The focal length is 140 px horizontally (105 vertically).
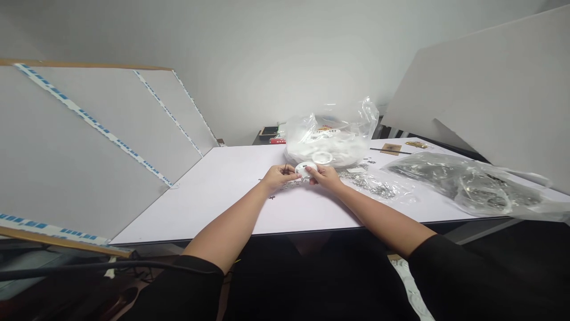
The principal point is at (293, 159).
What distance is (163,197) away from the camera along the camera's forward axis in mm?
458

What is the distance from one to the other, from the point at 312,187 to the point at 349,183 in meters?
0.127

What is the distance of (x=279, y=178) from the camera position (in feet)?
1.228

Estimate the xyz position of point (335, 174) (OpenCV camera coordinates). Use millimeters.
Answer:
(116, 54, 386)

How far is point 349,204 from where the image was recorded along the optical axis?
13.56 inches

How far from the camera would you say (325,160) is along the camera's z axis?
474 mm

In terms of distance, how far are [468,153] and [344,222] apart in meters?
0.843

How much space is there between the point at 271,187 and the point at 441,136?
1.019m

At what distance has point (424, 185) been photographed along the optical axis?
0.448m

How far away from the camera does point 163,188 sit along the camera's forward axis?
19.10 inches

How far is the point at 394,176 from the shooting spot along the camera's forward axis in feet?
1.633

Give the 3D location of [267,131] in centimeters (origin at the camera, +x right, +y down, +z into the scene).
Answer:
(-25.5, -38.0, 140.2)

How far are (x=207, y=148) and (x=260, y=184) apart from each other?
0.574m

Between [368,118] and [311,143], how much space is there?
0.191 m

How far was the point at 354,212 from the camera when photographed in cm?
33.9

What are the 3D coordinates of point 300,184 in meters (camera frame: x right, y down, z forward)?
(0.026, 0.112, 0.479)

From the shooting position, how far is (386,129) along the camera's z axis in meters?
1.554
